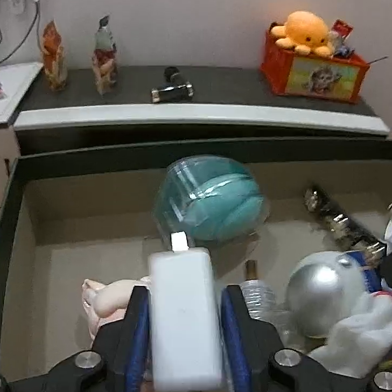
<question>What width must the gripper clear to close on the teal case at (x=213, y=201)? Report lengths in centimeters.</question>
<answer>6.4 centimeters</answer>
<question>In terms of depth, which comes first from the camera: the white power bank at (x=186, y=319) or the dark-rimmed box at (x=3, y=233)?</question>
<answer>the white power bank</answer>
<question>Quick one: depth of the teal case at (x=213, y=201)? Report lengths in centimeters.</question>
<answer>17.7 centimeters</answer>
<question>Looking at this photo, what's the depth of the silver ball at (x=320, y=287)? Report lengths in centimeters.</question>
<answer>14.2 centimeters</answer>
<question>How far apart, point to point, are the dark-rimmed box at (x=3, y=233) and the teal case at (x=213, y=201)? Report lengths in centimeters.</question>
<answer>11.1 centimeters</answer>
